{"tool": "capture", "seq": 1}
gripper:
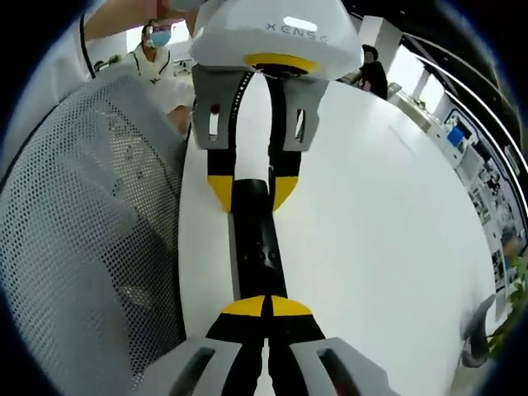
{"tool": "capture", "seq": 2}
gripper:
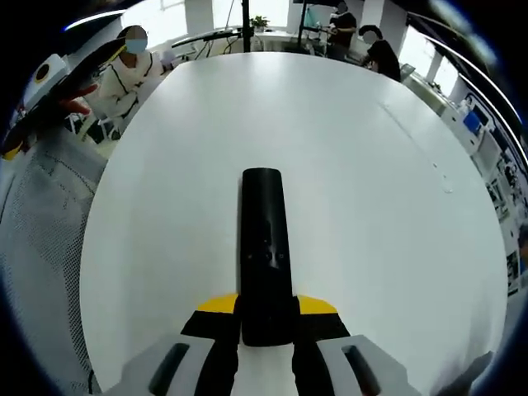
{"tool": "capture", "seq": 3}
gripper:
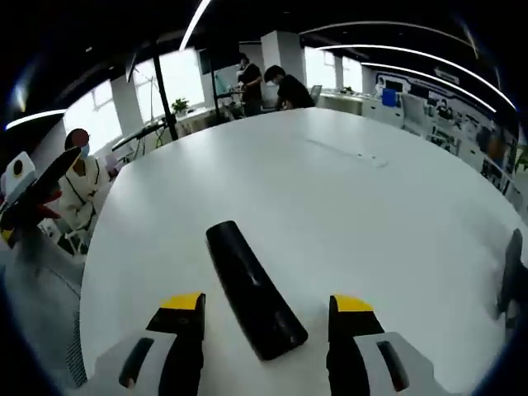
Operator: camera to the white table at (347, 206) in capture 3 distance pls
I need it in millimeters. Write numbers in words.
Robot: two hundred seventeen millimetres
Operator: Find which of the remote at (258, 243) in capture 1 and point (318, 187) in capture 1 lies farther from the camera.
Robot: point (318, 187) in capture 1
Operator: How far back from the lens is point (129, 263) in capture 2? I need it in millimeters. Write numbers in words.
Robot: one hundred thirty-one millimetres
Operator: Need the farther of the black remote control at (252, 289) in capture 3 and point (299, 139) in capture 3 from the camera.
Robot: point (299, 139) in capture 3
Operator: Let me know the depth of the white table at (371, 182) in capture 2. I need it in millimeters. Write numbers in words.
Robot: one hundred eighty-one millimetres
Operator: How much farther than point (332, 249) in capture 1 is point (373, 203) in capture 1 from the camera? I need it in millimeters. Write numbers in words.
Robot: forty-five millimetres
